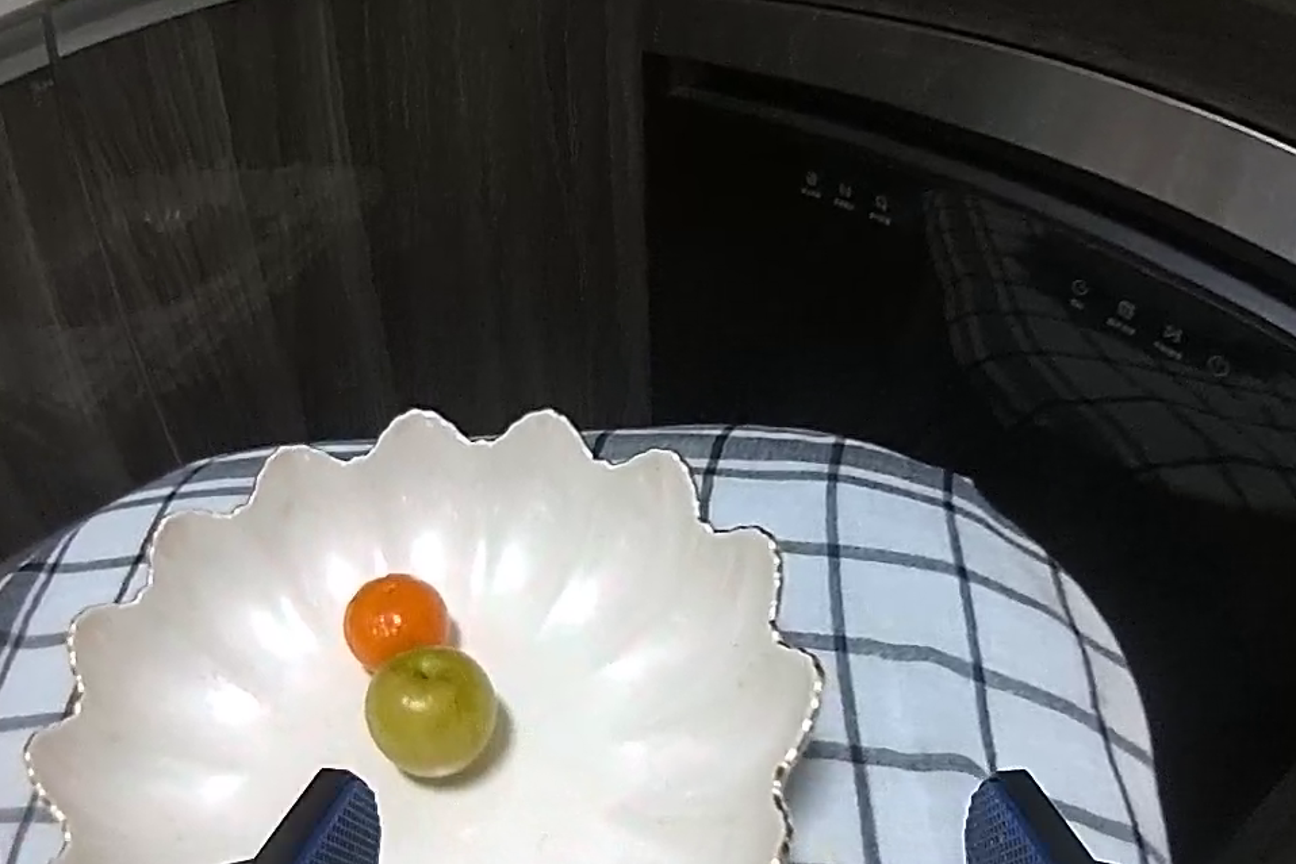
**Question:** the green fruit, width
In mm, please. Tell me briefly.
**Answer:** For the green fruit, the width is 47 mm.

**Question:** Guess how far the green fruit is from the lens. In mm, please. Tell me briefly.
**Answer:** Looking through the camera, the green fruit is about 275 mm away.

